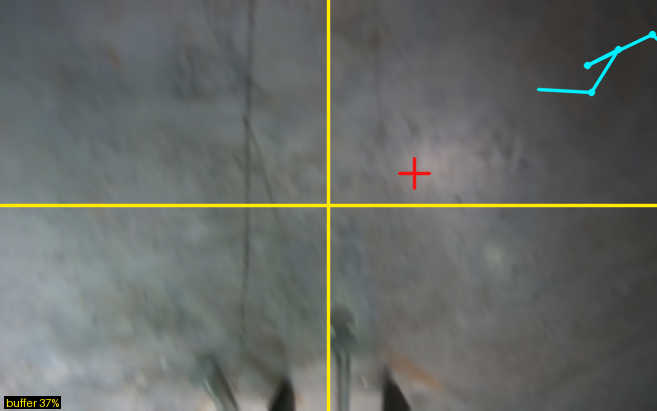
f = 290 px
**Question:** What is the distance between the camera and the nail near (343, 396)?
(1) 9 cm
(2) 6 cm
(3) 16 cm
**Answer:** (1)

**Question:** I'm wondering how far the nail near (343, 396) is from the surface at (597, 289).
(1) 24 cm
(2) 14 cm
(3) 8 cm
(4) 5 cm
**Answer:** (3)

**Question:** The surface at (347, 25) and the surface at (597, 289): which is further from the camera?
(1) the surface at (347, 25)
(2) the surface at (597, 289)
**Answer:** (2)

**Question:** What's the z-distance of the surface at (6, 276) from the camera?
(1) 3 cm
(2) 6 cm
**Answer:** (2)

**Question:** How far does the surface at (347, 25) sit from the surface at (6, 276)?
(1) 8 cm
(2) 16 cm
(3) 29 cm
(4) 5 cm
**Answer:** (1)

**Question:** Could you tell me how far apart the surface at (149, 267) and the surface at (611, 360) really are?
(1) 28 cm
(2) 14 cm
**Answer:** (2)

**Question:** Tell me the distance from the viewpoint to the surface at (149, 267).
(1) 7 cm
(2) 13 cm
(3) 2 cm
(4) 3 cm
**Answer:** (1)

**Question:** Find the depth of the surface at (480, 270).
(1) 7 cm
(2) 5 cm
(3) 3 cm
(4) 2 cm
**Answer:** (1)

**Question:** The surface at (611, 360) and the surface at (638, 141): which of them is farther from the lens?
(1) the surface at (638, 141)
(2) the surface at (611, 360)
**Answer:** (2)

